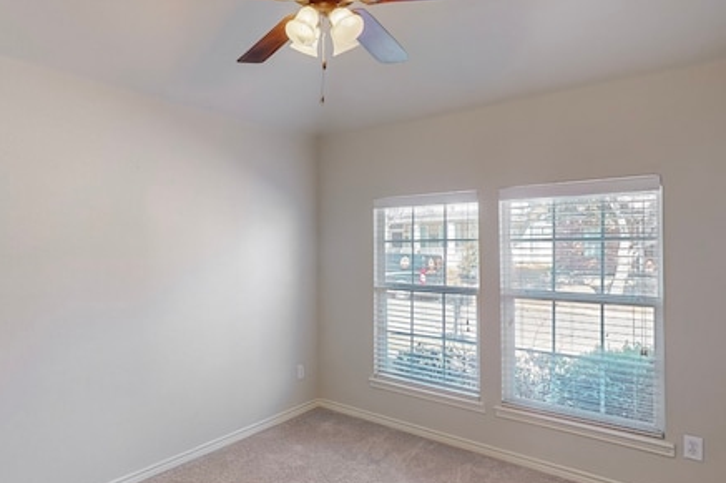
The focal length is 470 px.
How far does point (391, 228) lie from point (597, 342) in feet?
5.32

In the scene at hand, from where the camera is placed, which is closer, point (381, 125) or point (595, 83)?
point (595, 83)

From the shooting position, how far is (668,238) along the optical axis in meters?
2.57

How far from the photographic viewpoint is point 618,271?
2.75m

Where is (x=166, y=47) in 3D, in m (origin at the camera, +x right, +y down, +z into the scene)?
(-1.04, -1.03, 2.45)

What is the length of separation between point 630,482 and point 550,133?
6.73 feet

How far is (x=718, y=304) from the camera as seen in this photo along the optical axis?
8.03 ft

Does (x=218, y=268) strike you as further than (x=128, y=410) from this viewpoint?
Yes

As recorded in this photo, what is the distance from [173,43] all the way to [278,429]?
8.92 feet

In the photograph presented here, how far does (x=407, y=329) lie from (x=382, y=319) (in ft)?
0.74

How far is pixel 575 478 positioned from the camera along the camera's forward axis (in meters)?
2.81

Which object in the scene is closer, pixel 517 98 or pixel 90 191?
pixel 90 191

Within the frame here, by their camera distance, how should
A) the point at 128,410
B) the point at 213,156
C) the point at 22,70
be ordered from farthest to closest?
1. the point at 213,156
2. the point at 128,410
3. the point at 22,70

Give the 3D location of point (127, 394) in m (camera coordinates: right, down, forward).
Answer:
(-1.41, 0.91, 2.71)

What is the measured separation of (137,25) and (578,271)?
277 cm

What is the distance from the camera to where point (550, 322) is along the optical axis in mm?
2976

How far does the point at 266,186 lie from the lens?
142 inches

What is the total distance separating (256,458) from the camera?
3016mm

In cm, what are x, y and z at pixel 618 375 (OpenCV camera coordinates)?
(146, 78, 276)

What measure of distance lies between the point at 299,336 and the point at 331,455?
41.9 inches

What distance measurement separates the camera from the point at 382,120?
3.56m

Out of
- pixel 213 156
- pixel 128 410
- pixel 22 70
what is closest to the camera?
pixel 22 70

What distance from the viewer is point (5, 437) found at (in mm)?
2201
